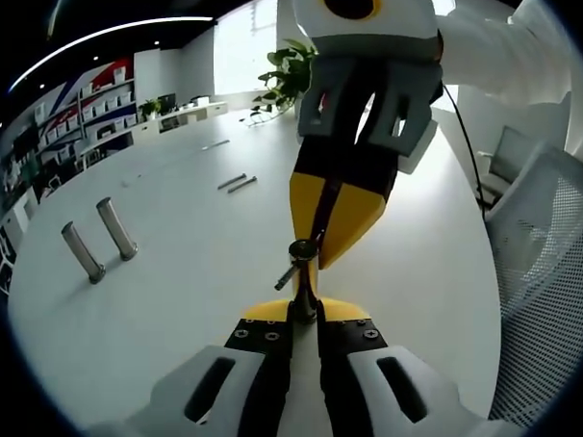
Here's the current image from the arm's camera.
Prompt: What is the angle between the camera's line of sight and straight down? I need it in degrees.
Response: 53

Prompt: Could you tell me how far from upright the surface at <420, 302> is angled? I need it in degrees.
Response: 90

